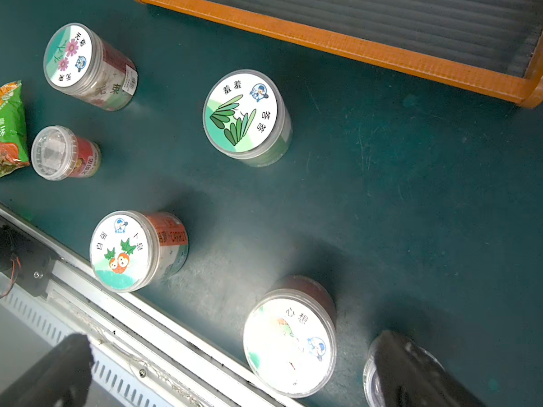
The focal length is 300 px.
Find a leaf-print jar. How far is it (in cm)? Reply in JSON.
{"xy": [247, 122], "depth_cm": 30.4}
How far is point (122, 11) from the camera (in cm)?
48.3
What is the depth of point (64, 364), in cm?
8.6
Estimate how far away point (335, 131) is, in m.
0.361
